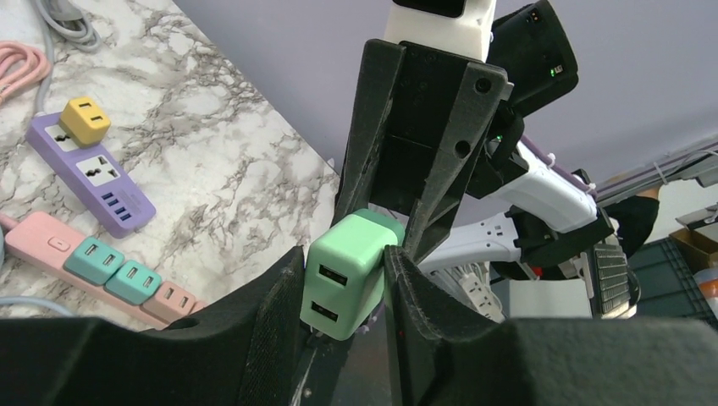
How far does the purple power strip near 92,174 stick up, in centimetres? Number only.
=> 3.1
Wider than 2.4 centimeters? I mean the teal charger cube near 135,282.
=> yes
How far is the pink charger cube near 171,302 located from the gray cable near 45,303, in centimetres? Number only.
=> 11.5
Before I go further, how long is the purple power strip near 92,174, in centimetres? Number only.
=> 16.1
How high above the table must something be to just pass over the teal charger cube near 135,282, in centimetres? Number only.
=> 7.4
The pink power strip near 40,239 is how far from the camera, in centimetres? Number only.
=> 36.6
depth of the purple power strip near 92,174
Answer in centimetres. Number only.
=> 42.5
